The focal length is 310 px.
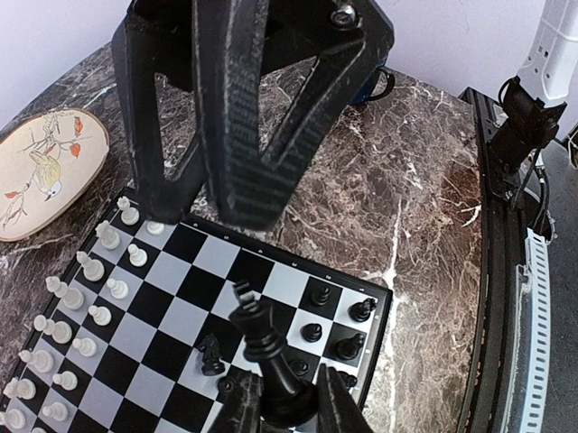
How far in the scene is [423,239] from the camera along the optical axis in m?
0.316

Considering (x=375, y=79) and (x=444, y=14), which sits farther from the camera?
(x=444, y=14)

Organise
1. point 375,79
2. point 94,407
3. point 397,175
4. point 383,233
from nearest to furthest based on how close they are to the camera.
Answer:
point 94,407
point 383,233
point 397,175
point 375,79

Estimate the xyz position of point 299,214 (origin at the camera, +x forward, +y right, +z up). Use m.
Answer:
(0.316, 0.019, 0.003)

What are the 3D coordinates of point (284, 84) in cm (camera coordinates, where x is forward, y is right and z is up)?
(43.9, 0.6, 20.1)

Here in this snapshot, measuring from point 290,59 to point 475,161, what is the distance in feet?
1.331

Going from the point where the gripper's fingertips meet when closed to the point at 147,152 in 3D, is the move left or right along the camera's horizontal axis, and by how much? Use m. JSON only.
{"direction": "left", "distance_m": 0.047}

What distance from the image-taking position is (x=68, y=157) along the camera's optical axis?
31.2 cm

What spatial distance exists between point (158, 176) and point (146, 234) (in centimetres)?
18.7

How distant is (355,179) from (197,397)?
0.276 meters

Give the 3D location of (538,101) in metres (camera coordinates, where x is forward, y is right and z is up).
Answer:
(0.276, 0.323, 0.146)

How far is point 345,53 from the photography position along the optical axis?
0.266 feet

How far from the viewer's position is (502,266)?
30.6 centimetres

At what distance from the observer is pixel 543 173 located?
0.380m

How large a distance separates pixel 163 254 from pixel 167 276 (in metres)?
0.021

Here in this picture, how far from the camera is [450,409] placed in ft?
0.721

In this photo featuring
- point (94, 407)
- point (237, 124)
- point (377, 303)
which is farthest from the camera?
point (377, 303)

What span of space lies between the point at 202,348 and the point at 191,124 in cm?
27.2

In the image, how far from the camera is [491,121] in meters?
0.466

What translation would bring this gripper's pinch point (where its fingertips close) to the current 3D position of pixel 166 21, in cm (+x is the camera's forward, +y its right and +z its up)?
(0.4, -4.6, 12.9)

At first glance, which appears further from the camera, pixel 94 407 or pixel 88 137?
pixel 88 137

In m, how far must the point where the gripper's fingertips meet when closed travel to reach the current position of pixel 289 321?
0.151

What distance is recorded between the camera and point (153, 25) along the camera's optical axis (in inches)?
3.76

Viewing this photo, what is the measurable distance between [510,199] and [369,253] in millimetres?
254

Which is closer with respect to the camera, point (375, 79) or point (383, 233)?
point (383, 233)

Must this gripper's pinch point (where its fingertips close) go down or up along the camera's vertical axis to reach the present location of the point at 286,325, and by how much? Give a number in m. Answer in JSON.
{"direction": "down", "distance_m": 0.032}

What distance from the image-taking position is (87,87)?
403 millimetres
